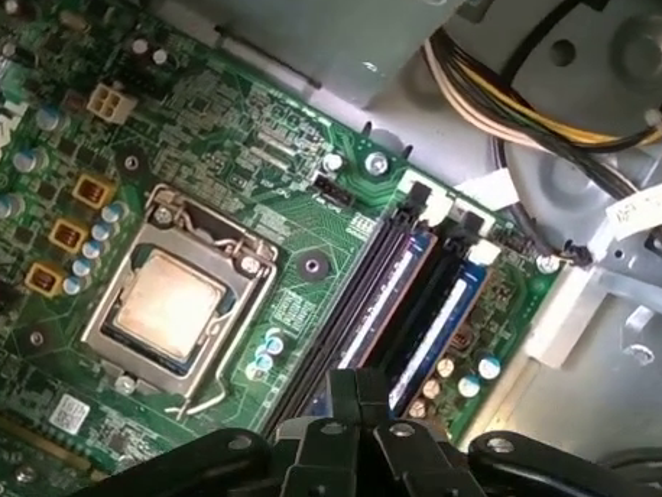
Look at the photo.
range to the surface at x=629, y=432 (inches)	9.5
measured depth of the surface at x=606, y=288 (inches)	8.1
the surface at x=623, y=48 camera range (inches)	8.4
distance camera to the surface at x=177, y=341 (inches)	8.1
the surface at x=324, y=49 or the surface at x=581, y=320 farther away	surface at x=581, y=320
